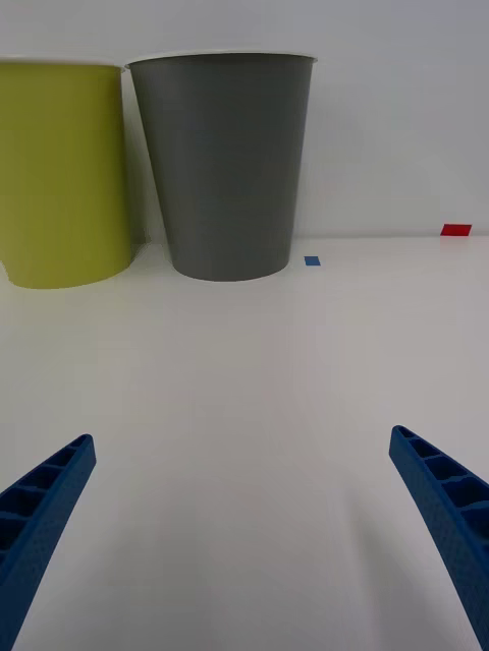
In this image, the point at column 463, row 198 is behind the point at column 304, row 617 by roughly 445 mm.
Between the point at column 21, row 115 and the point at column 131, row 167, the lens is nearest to the point at column 21, row 115.
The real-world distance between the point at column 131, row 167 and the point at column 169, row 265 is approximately 168 mm.
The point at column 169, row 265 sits 534 mm from the camera.
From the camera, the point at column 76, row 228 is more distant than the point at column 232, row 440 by 202 mm.
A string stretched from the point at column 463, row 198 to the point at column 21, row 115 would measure 592 mm.
